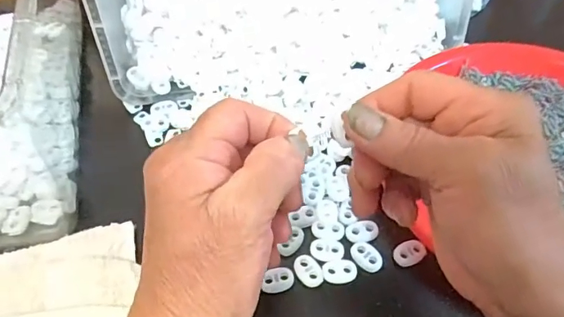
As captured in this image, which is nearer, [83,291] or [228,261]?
[228,261]

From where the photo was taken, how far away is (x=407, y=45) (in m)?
0.41

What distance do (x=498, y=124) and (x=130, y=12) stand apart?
0.31 meters

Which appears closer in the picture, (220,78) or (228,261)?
(228,261)

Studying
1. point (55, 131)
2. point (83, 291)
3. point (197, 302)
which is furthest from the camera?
point (55, 131)

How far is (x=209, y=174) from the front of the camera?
19.5cm

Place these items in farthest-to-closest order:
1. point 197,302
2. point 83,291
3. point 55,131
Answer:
point 55,131
point 83,291
point 197,302

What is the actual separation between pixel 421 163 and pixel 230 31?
24.2 cm

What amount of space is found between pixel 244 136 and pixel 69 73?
0.25m

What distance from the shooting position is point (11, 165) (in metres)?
0.36

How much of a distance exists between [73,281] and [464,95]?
0.824 ft

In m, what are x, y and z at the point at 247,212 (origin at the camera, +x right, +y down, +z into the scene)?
(-0.014, 0.022, 0.189)

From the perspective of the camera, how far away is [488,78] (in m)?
0.40

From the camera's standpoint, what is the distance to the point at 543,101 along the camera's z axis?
39.4cm

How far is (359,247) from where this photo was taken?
1.043ft

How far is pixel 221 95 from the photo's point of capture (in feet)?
1.29

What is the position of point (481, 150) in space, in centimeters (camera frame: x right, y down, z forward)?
(8.4, -0.3, 19.9)

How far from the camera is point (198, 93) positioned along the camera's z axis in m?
0.39

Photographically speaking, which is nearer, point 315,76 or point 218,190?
point 218,190

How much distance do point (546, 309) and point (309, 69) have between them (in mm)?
255

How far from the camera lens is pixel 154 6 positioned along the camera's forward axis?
0.40m

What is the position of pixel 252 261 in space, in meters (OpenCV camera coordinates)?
(-0.012, 0.042, 0.194)

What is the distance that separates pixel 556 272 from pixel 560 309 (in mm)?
16
